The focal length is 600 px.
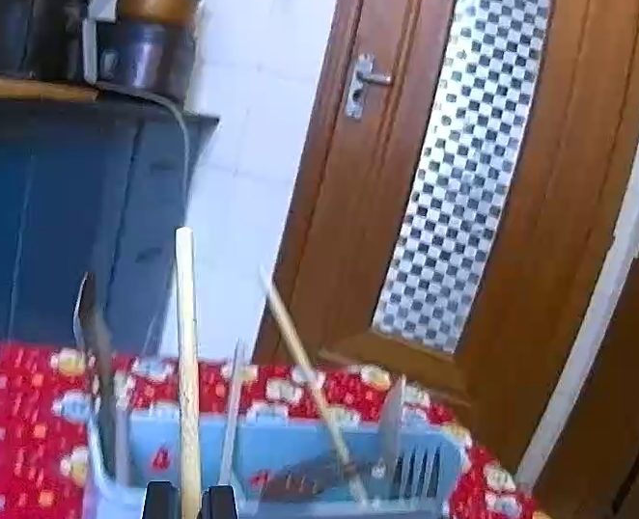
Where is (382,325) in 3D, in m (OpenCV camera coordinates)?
(0.179, 0.181, 1.666)

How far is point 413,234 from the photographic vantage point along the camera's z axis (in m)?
1.605

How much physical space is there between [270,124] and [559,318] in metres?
0.945

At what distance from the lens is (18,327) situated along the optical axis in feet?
3.261

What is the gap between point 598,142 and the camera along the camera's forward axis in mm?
1463

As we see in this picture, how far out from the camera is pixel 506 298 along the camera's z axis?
1.581m

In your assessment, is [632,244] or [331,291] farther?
[331,291]

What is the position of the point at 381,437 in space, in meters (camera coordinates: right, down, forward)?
(0.034, 0.091, 0.300)

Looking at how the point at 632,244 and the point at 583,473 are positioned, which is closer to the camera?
the point at 583,473

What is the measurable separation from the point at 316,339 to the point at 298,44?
821mm

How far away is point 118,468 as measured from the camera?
0.217 m

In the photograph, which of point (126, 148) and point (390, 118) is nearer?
point (126, 148)

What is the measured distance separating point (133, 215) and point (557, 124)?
1110 mm

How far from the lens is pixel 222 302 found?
5.644 feet

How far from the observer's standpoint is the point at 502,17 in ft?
4.796

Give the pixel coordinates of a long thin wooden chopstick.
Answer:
[187, 362]

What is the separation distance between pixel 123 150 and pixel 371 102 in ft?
2.220

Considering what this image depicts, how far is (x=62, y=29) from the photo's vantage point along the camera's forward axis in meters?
1.113
